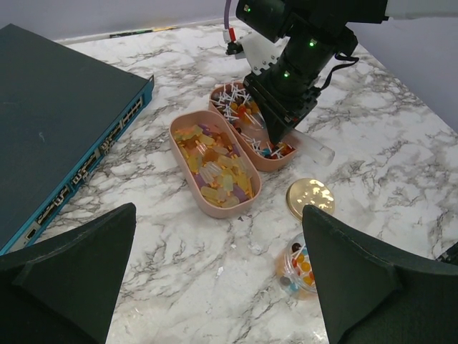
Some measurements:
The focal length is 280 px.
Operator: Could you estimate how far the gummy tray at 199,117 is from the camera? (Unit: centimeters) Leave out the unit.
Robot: 50.0
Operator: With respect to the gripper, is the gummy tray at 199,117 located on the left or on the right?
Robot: left
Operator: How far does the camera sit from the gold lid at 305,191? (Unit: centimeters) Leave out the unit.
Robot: 48.2
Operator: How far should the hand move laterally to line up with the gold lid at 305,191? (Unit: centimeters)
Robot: 13.5 to the right
